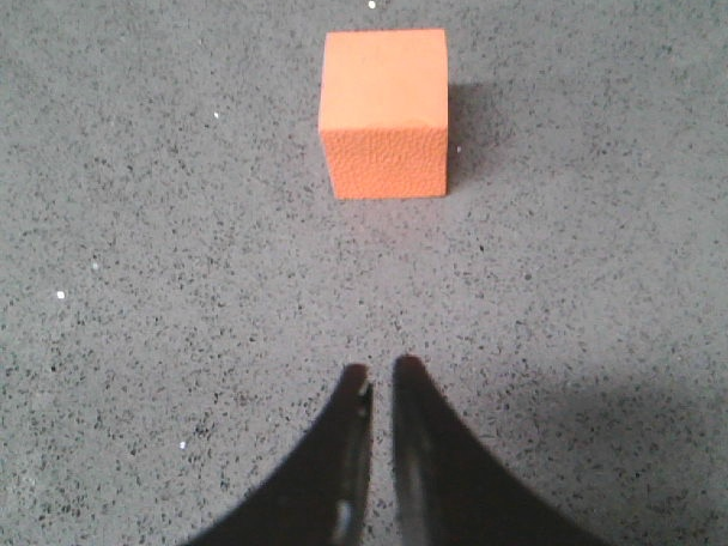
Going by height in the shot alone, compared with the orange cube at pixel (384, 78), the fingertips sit lower.
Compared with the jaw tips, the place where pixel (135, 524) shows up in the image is lower.
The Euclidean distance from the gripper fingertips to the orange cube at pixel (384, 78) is 20 cm.
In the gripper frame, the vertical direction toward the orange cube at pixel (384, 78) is up.
